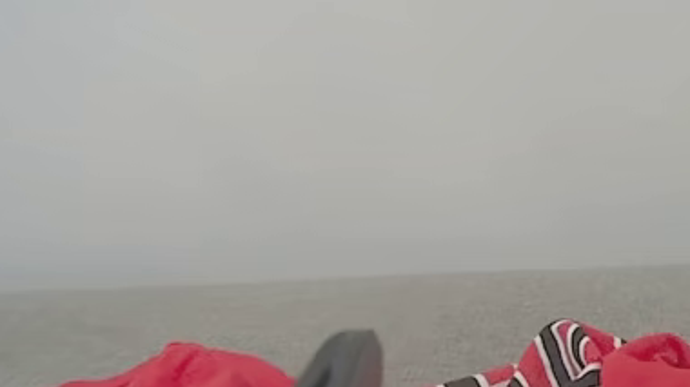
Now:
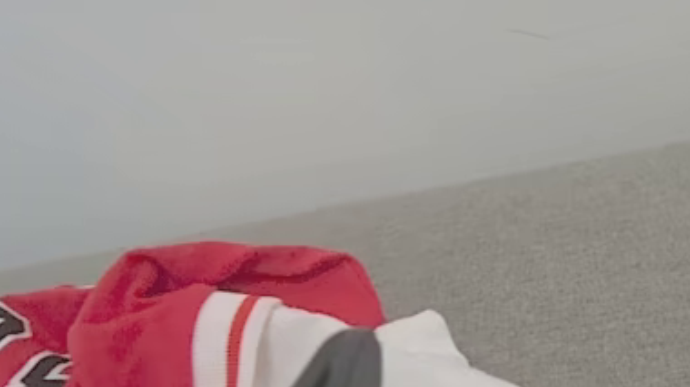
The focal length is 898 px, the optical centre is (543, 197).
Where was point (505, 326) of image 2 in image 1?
out of view
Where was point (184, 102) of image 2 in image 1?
[335, 149]
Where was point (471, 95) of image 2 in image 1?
[602, 178]
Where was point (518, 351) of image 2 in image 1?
out of view
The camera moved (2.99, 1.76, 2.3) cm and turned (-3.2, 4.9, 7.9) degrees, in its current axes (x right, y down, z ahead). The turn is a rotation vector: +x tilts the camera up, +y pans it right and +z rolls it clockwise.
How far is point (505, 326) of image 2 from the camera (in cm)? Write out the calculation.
Same point in image 1: out of view, so can't triangulate
Depth ~ 30.7 cm
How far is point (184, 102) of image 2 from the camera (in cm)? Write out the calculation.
Same point in image 1: (335, 149)
Lens distortion: small
Corrected for the turn = (335, 149) rotated by (3.2, -4.9, -7.9) degrees = (243, 132)
Shift in x = 243 - 184 = 59 px
Pixels from centre = 243 - 543 = -300 px
Depth = (focal length * move right - pixels from centre * move ahead) / shift = (898 * 2.99 - (-300) * 2.3) / 59 = (2685.02 - (-690)) / 59 = 3375.02 / 59 = 57.2 cm
